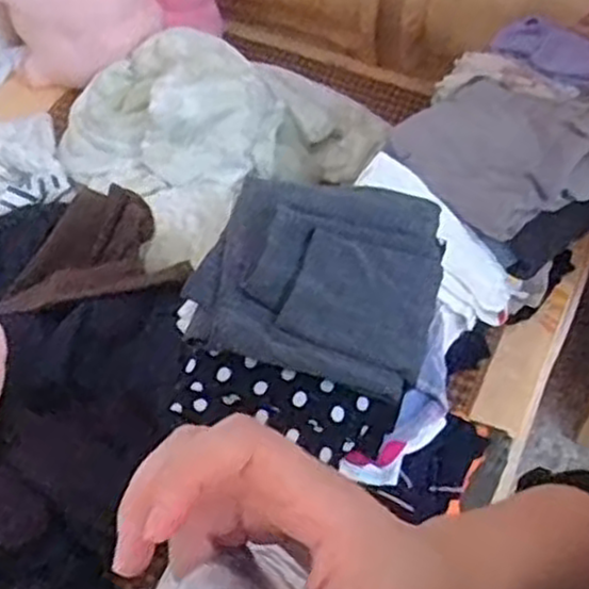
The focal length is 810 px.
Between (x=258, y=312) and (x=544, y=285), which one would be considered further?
(x=544, y=285)

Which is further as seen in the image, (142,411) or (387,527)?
(142,411)

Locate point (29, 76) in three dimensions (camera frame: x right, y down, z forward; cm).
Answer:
(-51.4, -42.4, 158.6)

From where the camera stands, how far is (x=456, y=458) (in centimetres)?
99.4

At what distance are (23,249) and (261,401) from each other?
0.526m

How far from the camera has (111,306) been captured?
41.85 inches

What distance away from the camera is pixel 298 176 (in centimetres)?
135.0

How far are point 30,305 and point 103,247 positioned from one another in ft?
0.453

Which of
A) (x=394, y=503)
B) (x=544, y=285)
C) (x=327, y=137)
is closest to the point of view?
(x=394, y=503)

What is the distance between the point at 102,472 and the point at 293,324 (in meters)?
0.326

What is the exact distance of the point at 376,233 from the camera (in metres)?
0.861

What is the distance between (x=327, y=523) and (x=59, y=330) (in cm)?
84.5

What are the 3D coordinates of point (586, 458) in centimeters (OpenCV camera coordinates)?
(54.6, 30.7, 150.2)

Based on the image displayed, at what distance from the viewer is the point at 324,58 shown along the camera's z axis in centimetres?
168.5

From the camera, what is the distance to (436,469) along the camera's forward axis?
0.987m

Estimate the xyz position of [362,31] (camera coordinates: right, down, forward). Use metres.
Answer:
(0.137, -0.528, 1.616)

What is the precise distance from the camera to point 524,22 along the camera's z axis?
130.3 centimetres

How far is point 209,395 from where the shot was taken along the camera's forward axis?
0.823 m

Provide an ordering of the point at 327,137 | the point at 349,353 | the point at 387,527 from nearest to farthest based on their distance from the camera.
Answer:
the point at 387,527
the point at 349,353
the point at 327,137

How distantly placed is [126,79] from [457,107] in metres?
0.618

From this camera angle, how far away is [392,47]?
162.4cm

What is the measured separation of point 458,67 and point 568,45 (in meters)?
0.175

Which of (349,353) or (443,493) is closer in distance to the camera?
(349,353)
